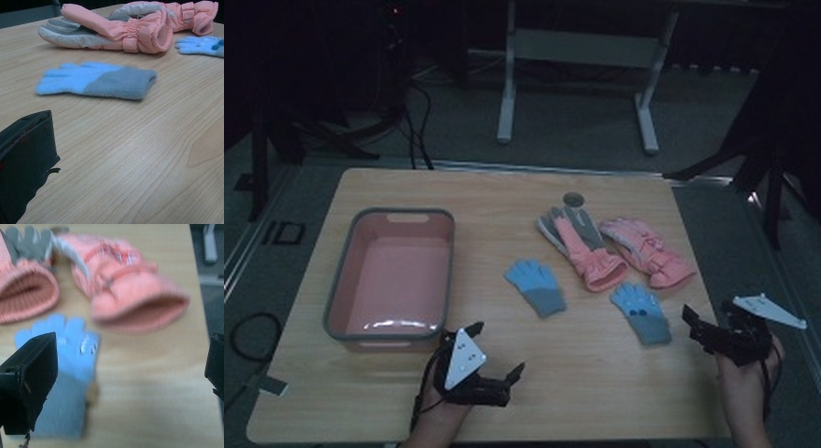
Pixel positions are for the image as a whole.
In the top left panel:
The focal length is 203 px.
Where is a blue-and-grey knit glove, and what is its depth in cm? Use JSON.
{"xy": [96, 80], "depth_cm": 23.0}
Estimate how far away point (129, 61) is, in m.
0.30
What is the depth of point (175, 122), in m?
0.19
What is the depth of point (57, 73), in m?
0.25
